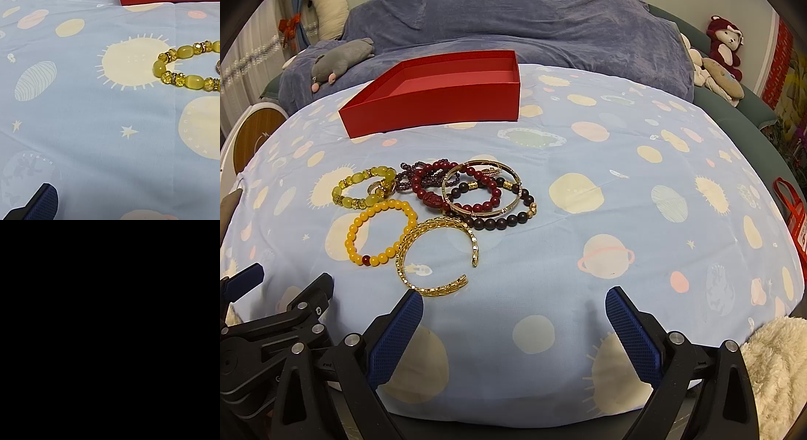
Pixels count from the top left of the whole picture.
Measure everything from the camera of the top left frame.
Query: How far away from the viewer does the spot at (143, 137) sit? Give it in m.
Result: approx. 0.144 m
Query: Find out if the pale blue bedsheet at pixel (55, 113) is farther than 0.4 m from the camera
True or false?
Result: false
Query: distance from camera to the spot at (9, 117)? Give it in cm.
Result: approx. 18.8 cm
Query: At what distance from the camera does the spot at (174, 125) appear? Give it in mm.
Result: approx. 144 mm
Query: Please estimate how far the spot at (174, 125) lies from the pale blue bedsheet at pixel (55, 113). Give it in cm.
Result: approx. 9.0 cm
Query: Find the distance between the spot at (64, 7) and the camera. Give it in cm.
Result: approx. 28.7 cm
